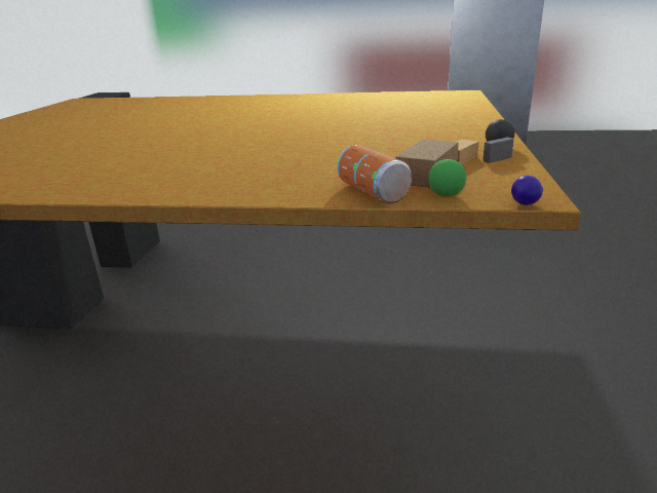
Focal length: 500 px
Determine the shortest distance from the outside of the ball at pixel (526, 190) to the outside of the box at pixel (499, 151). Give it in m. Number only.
0.191
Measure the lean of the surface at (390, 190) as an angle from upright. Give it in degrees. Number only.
0
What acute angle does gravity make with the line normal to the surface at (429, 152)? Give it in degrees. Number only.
0
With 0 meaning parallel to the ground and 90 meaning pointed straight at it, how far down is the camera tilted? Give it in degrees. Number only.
25
